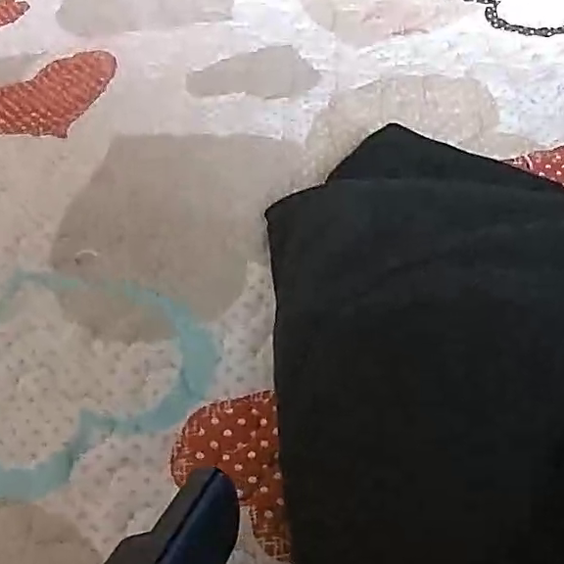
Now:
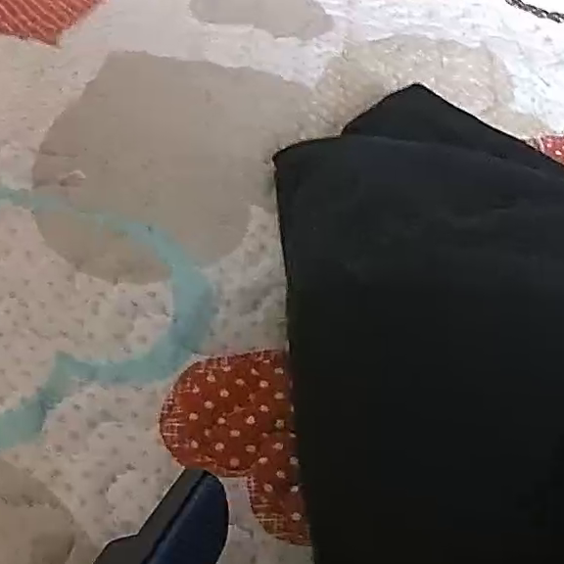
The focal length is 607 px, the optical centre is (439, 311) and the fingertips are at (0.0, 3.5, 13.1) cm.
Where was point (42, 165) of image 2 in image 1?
[59, 248]
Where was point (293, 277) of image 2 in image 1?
[282, 322]
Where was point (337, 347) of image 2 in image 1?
[321, 380]
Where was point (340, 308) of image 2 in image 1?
[325, 344]
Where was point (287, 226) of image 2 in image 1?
[278, 276]
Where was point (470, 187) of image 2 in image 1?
[450, 214]
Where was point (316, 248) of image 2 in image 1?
[304, 292]
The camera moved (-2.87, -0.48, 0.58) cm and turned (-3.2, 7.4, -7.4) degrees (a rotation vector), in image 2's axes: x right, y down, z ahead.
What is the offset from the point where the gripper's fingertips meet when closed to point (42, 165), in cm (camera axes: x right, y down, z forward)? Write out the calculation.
Match in image 1: (59, 248)
Lens distortion: large, but it mostly cancels out here
With the camera's turn undone = (59, 248) rotated by (3.2, -7.4, 7.4) degrees = (-50, 146)
Shift in x = -50 - 42 = -92 px
Pixels from centre = -50 - 439 = -489 px
Depth = (focal length * move right - pixels from centre * move ahead) / shift = (607 * (-2.87) - (-489) * 0.58) / (-92) = (-1742.09 - (-283.62)) / (-92) = -1458.47 / (-92) = 15.9 cm
Right of the camera: about -12.7 cm
Down from the camera: about -4.6 cm
Offset = (right, down, depth) - fingertips = (-12.7, -4.6, 15.9) - (0.0, 3.5, 13.1) = (-12.7, -8.1, 2.8) cm
If I closed now, would that point be between the fingertips? no
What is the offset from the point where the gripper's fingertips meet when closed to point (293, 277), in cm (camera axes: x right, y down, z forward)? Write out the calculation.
Match in image 1: (282, 322)
Lens distortion: small
With the camera's turn undone = (282, 322) rotated by (3.2, -7.4, 7.4) degrees = (197, 261)
Shift in x = 197 - 293 = -96 px
Pixels from centre = 197 - 439 = -242 px
Depth = (focal length * move right - pixels from centre * move ahead) / shift = (607 * (-2.87) - (-242) * 0.58) / (-96) = (-1742.09 - (-140.36)) / (-96) = -1601.73 / (-96) = 16.7 cm
Right of the camera = (x - centre x) * depth / focal length = (293 - 439) * 16.7 / 607 = -4.0 cm
Down from the camera = (y - centre y) * depth / focal length = (277 - 311) * 16.7 / 607 = -0.9 cm
Offset = (right, down, depth) - fingertips = (-4.0, -0.9, 16.7) - (0.0, 3.5, 13.1) = (-4.0, -4.4, 3.6) cm
If I closed now, would that point be between the fingertips? no
